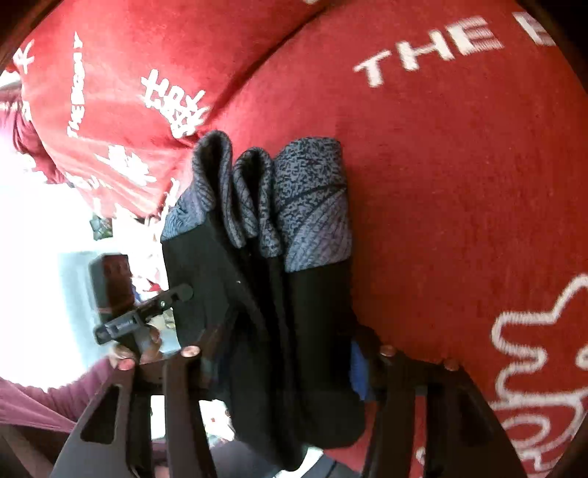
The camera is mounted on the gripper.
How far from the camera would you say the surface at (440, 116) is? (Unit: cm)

About 7.1cm.

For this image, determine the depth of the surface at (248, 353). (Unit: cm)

About 11.0cm.

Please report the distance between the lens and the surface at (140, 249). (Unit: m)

About 1.143m.

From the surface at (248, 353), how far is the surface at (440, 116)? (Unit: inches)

About 5.9in.

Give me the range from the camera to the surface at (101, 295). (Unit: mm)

About 197mm.

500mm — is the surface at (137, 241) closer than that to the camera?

No.

